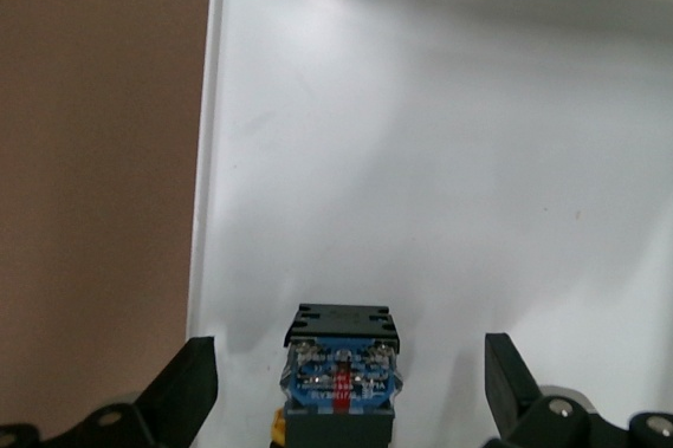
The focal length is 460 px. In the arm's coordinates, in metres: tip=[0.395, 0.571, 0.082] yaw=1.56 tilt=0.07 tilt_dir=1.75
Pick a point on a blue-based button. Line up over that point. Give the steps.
Blue-based button: at (341, 382)
Going straight down, the gripper lands at: (351, 344)
Gap right in the image: about -0.003 m
Gap up in the image: about 0.001 m
Image right, in the arm's axes = (cos(yaw), sin(yaw)) = (cos(1.56), sin(1.56)) = (0.011, 1.000)
Image up, in the arm's axes = (-sin(yaw), cos(yaw)) = (-1.000, 0.011)
Move = gap right * image right + gap up * image up = -0.003 * (0.011, 1.000) + 0.001 * (-1.000, 0.011) = (-0.001, -0.003) m
Goal = tip + move = (0.395, 0.571) + (-0.001, -0.003) = (0.394, 0.568) m
Length of the move = sqrt((-0.001)^2 + (-0.003)^2) = 0.003 m
Lined up before moving (within 0.02 m)? 0.003 < 0.02, so yes
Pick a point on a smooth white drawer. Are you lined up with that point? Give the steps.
Smooth white drawer: at (473, 189)
Going straight down, the gripper lands at: (351, 344)
Gap right in the image: about 0.045 m
Gap up in the image: about 0.054 m
Image right, in the arm's axes = (cos(yaw), sin(yaw)) = (cos(1.56), sin(1.56)) = (0.011, 1.000)
Image up, in the arm's axes = (-sin(yaw), cos(yaw)) = (-1.000, 0.011)
Move = gap right * image right + gap up * image up = 0.045 * (0.011, 1.000) + 0.054 * (-1.000, 0.011) = (-0.054, 0.046) m
Goal = tip + move = (0.395, 0.571) + (-0.054, 0.046) = (0.341, 0.617) m
Length of the move = sqrt((-0.054)^2 + 0.046^2) = 0.071 m
Lined up (within 0.02 m)? 0.071 >= 0.02, so no
